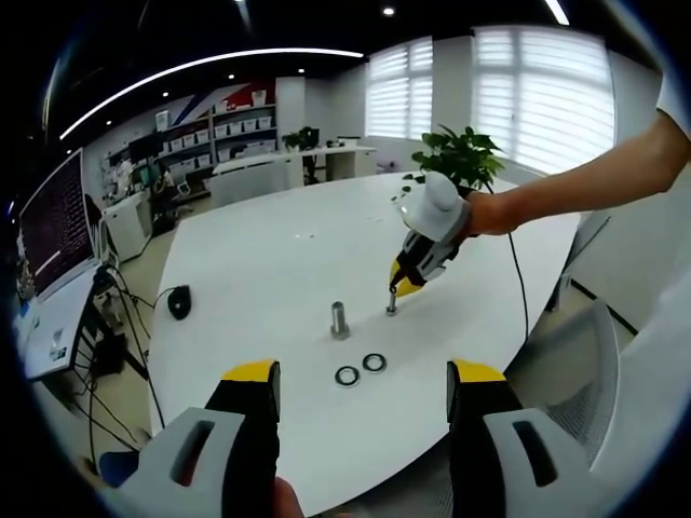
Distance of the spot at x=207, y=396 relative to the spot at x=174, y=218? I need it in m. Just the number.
3.850
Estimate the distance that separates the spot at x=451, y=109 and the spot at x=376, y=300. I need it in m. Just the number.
2.996
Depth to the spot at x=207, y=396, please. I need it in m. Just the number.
0.250
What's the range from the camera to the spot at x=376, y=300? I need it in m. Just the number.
0.444
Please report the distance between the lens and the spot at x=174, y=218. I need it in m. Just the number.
2.776
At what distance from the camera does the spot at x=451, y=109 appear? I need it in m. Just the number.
2.275
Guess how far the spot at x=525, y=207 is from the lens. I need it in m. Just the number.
0.229
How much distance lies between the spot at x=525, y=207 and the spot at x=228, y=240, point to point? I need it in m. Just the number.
0.778
